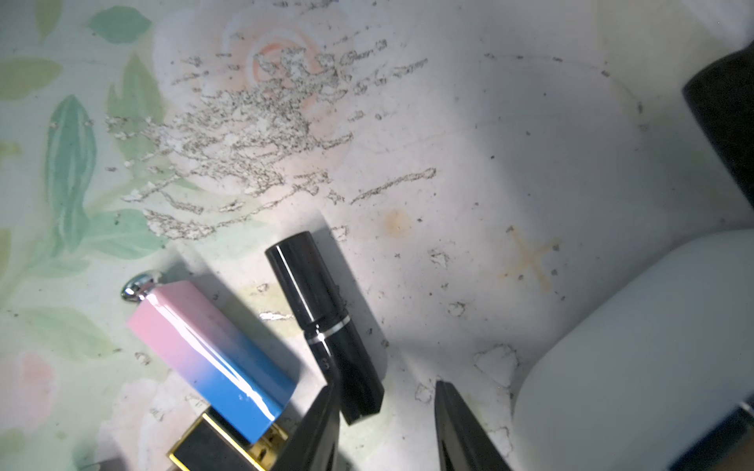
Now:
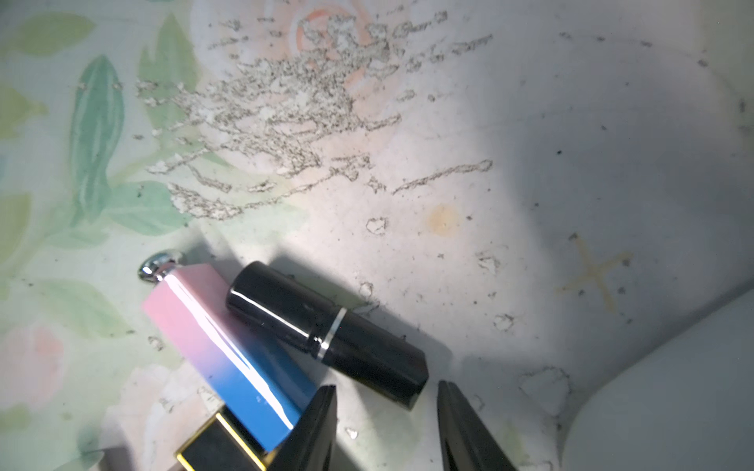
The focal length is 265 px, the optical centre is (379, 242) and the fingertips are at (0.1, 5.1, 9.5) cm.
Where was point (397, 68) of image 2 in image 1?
[346, 92]
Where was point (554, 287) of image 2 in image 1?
[497, 275]
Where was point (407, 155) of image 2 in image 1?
[361, 169]
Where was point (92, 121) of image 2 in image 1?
[66, 157]
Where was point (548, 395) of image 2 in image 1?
[500, 369]
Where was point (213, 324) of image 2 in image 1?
[195, 335]
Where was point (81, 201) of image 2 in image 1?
[60, 232]
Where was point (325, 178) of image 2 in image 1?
[289, 194]
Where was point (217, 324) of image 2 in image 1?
[199, 334]
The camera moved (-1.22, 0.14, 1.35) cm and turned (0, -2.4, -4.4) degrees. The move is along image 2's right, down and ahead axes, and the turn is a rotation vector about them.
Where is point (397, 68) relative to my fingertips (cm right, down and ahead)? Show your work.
Match in image 1: (346, 92)
Lens distortion: small
Corrected for the turn = (346, 92) rotated by (0, 2.4, 4.4) degrees = (369, 91)
Shift in x = 369 - 397 = -28 px
Pixels from centre = 369 - 379 = -10 px
Depth = (focal length * move right - pixels from centre * move ahead) / shift = (265 * (-1.22) - (-10) * 1.35) / (-28) = (-323.3 - (-13.5)) / (-28) = -309.8 / (-28) = 11.1 cm
Right of the camera ≈ 0.8 cm
Down from the camera ≈ -6.8 cm
From the fingertips = (right, down, depth) - fingertips = (0.8, -6.8, 11.1) - (0.1, 5.1, 9.5) = (0.7, -11.9, 1.6) cm
Would the fingertips close on that exact spot? no
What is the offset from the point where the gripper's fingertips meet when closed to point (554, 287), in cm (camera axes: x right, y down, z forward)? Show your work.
Match in image 1: (497, 275)
Lens distortion: small
Corrected for the turn = (497, 275) rotated by (0, 2.4, 4.4) degrees = (508, 285)
Shift in x = 508 - 554 = -46 px
Pixels from centre = 508 - 379 = 129 px
Depth = (focal length * move right - pixels from centre * move ahead) / shift = (265 * (-1.22) - 129 * 1.35) / (-46) = (-323.3 - 174.15) / (-46) = -497.45 / (-46) = 10.8 cm
Right of the camera = (x - centre x) * depth / focal length = (554 - 379) * 10.8 / 265 = 7.1 cm
Down from the camera = (y - centre y) * depth / focal length = (287 - 242) * 10.8 / 265 = 1.8 cm
From the fingertips = (right, down, depth) - fingertips = (7.1, 1.8, 10.8) - (0.1, 5.1, 9.5) = (7.0, -3.3, 1.3) cm
Would the fingertips close on that exact spot? no
